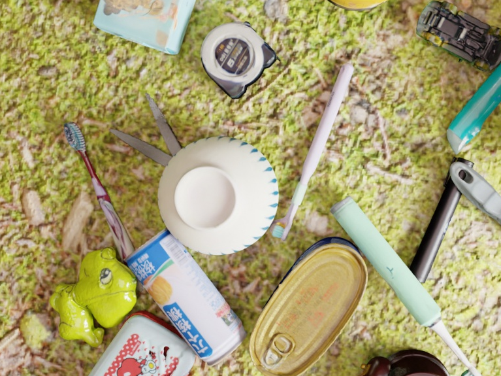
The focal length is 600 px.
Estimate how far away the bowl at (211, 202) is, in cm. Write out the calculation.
Edges: (158, 195), (278, 195)
Actual size across the view ≈ 11.4 cm
Size in the image = 278 - 158 = 120 px
Distance from the camera = focal length · actual size / size in the image = 600 · 11.4 / 120 = 57.0 cm
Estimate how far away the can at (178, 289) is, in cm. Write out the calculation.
Edges: (146, 242), (232, 352)
Actual size across the view ≈ 13.8 cm
Size in the image = √((232 - 146)² + (352 - 242)²) = 140 px
Distance from the camera = focal length · actual size / size in the image = 600 · 13.8 / 140 = 59.1 cm
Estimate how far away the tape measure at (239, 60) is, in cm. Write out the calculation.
Edges: (209, 31), (257, 80)
Actual size across the view ≈ 6.7 cm
Size in the image = √((257 - 209)² + (80 - 31)²) = 69 px
Distance from the camera = focal length · actual size / size in the image = 600 · 6.7 / 69 = 58.3 cm
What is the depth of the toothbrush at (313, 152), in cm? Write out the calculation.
Edges: (351, 64), (277, 238)
Actual size across the view ≈ 19.0 cm
Size in the image = √((351 - 277)² + (238 - 64)²) = 189 px
Distance from the camera = focal length · actual size / size in the image = 600 · 19.0 / 189 = 60.3 cm
